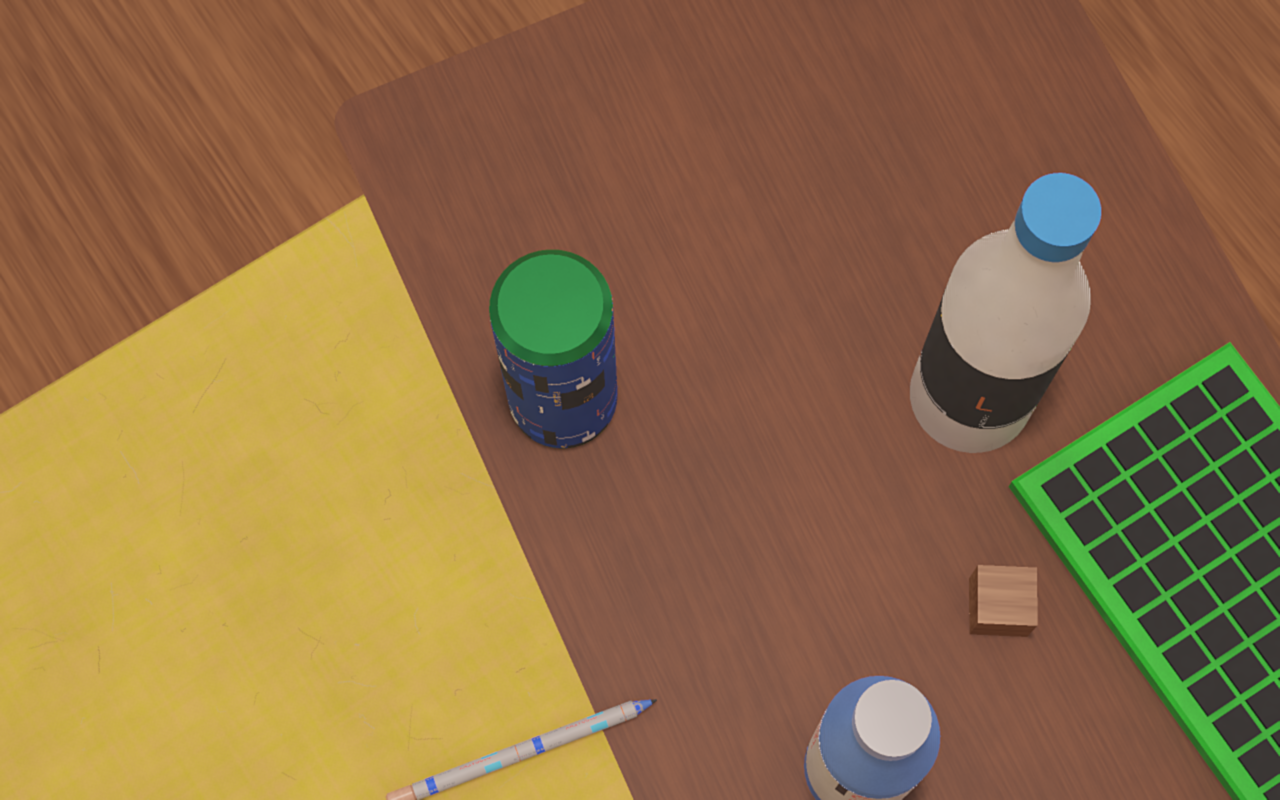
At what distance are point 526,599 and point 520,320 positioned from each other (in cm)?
16.3

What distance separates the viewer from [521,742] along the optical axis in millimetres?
946

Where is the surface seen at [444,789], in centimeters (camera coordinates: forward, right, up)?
(94.0, -9.0, -17.8)

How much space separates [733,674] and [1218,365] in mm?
278

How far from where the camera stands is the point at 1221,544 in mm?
960

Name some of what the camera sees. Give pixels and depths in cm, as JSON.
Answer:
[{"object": "cube", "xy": [1003, 601], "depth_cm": 94.2}, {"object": "can", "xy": [556, 346], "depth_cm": 86.8}]

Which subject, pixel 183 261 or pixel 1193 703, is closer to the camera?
pixel 1193 703

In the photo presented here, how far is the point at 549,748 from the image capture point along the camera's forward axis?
94.5 centimetres

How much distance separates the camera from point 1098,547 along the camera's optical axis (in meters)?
0.960

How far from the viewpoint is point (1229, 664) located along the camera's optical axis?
94.3cm

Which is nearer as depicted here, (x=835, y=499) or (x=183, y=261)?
(x=835, y=499)

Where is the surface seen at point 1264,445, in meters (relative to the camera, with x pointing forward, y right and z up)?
(0.975, 0.297, -0.022)

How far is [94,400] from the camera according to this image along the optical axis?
1003mm

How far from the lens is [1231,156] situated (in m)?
1.696

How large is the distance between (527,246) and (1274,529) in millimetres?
385

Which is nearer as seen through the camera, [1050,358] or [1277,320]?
[1050,358]

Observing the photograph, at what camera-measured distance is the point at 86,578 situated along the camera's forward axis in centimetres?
97.6

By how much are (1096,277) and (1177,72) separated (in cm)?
76.6
